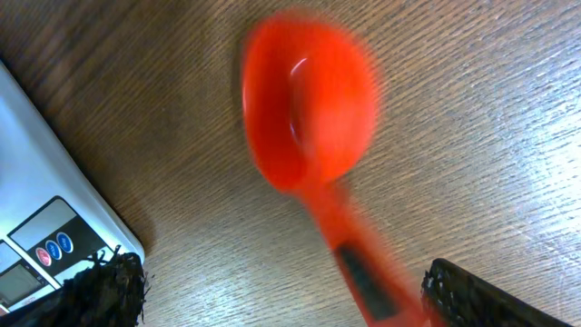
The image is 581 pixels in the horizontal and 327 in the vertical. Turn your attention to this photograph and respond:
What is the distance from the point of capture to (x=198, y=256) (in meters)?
0.178

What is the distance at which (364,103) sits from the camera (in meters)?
0.124

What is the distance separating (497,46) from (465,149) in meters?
0.039

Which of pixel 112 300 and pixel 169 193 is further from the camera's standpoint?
pixel 169 193

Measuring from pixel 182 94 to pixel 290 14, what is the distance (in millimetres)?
66

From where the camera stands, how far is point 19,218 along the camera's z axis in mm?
181

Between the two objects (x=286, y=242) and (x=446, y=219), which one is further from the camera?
(x=286, y=242)

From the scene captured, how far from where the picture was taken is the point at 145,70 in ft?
0.494

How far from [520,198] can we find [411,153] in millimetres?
46

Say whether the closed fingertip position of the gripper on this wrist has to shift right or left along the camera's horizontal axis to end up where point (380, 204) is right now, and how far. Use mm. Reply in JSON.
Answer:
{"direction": "right", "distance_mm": 43}

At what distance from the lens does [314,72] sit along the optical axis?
12.5 cm

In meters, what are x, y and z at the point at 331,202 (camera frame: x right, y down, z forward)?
(0.021, 0.019, 0.142)

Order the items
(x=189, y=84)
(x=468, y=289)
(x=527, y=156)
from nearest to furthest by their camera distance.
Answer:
(x=468, y=289) < (x=527, y=156) < (x=189, y=84)

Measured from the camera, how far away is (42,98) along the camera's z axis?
17.6 centimetres

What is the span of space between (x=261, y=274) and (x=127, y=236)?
0.084m

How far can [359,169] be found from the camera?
13.4cm

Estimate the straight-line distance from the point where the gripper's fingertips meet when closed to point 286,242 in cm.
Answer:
6.3

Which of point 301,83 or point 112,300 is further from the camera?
point 301,83

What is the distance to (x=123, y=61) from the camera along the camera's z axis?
0.153 meters

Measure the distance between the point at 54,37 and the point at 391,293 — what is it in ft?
0.744

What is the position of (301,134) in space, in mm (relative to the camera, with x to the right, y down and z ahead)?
(6, -13, 135)

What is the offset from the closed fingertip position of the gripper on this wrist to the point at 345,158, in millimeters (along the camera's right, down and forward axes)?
(26, -37, 39)

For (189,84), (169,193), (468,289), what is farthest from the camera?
(169,193)

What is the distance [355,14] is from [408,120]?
0.048 m

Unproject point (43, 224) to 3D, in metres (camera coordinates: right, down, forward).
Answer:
(-0.150, 0.038, 0.178)

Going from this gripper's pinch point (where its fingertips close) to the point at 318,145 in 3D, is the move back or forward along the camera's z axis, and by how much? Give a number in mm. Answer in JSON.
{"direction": "forward", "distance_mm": 40}

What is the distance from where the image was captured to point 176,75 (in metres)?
0.146
